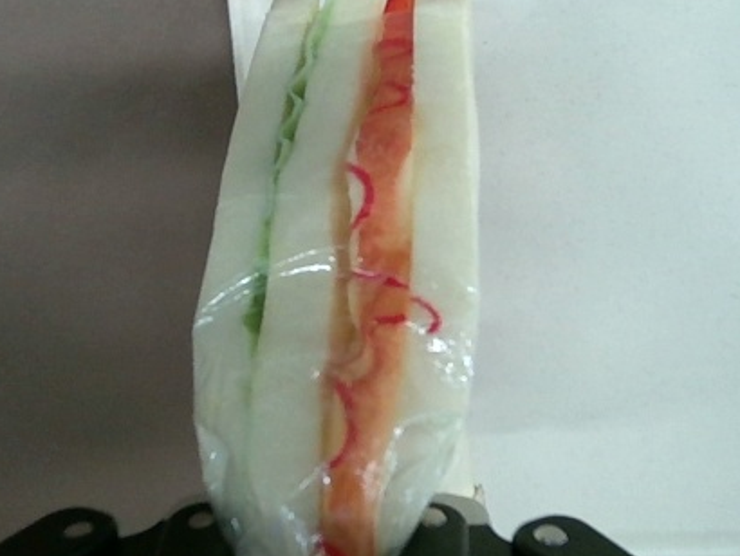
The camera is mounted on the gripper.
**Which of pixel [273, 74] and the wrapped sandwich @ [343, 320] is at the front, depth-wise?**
The wrapped sandwich @ [343, 320].

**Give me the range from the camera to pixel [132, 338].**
26.1 centimeters.

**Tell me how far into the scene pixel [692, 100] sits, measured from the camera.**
21.6 centimeters.

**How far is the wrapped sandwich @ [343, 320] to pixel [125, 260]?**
15.7 centimeters.

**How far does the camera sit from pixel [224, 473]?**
11.2 centimeters.

